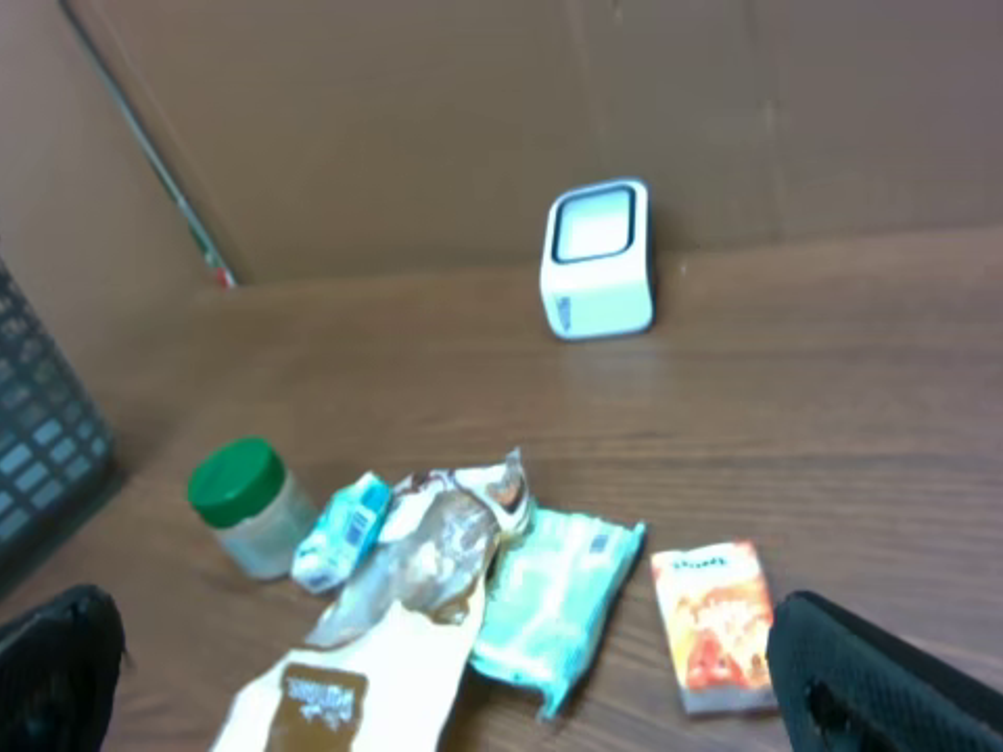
<question>If the green wipes pack @ (561,575) is nudged a bit to the right in the camera view, does the horizontal gap between it and the orange packet @ (713,594) shrink?</question>
<answer>yes</answer>
<question>Suppose a light puff of air blows the green wipes pack @ (561,575) slightly toward the camera's right. Do the green wipes pack @ (561,575) and the orange packet @ (713,594) end up further apart or closer together?</question>
<answer>closer together</answer>
